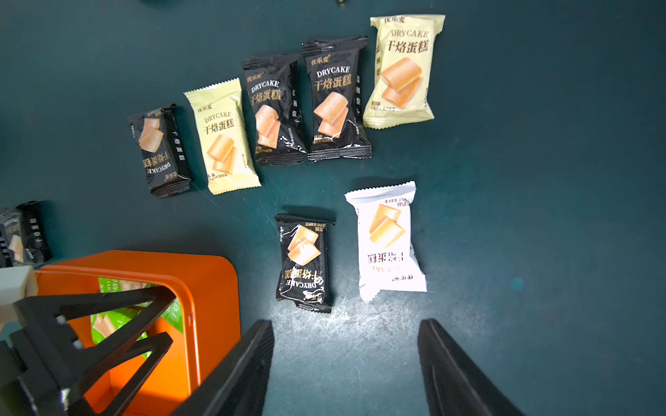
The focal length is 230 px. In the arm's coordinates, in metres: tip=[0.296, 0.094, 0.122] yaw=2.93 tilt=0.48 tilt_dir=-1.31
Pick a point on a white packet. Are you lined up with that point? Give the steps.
White packet: pixel (389, 241)
Where the gripper would land: (364, 266)
Gap right in the image ~ 0.020 m
Gap up in the image ~ 0.021 m
Image right, in the arm's axes = (cos(yaw), sin(yaw)) = (cos(2.93), sin(2.93)) = (-0.978, 0.210)
Image up, in the arm's axes = (-sin(yaw), cos(yaw)) = (-0.210, -0.978)
Move = gap right * image right + gap up * image up = 0.020 * (-0.978, 0.210) + 0.021 * (-0.210, -0.978) = (-0.024, -0.016) m
New position = tip + move = (0.296, 0.094) + (-0.024, -0.016) = (0.272, 0.078) m
Distance to move = sqrt((-0.024)**2 + (-0.016)**2) = 0.029 m
Lined up (within 0.02 m)? 0.029 >= 0.02, so no
